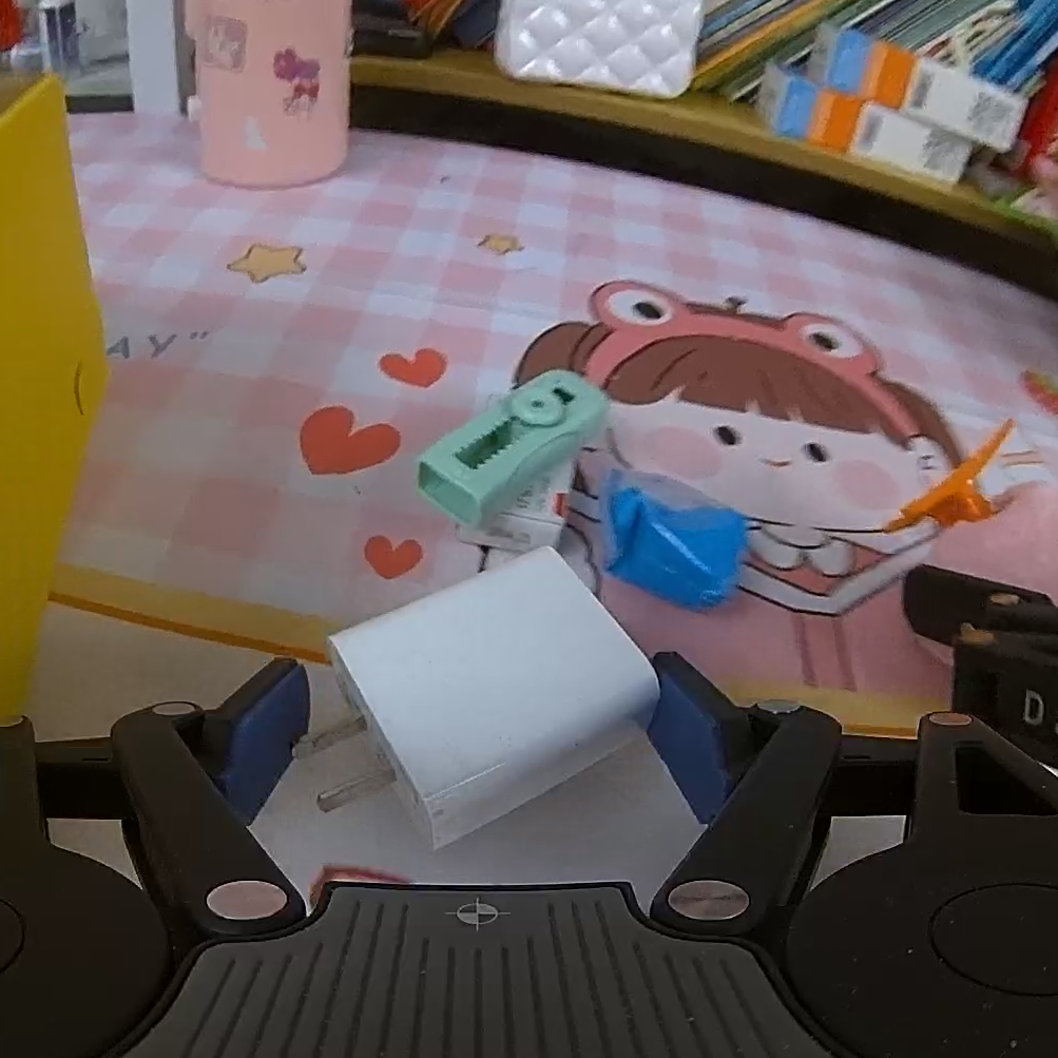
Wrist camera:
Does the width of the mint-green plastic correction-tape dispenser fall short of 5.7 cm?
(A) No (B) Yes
B
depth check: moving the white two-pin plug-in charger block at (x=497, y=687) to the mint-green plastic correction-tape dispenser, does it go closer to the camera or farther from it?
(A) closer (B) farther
B
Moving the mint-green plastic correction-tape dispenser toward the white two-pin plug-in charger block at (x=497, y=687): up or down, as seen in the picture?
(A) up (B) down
B
